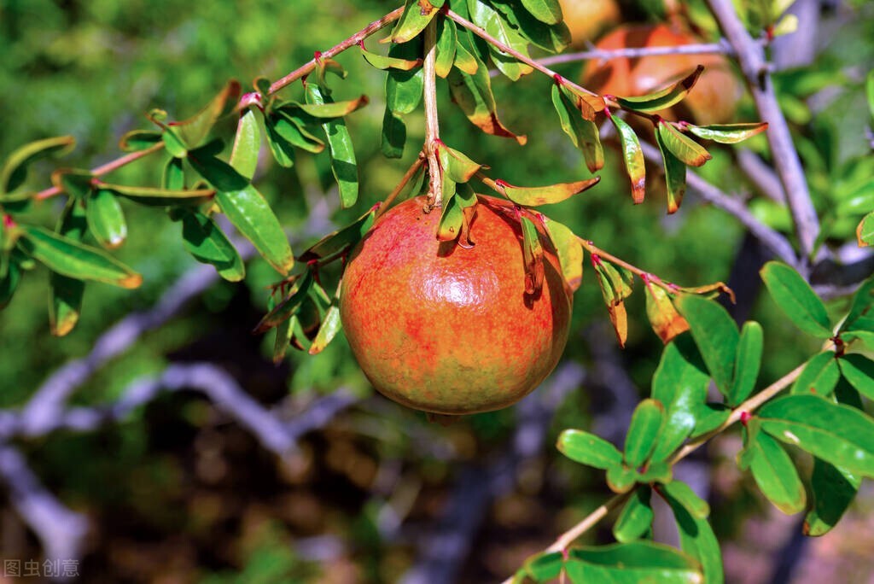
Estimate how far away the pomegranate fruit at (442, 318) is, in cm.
77.4
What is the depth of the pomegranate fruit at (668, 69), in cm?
100.4
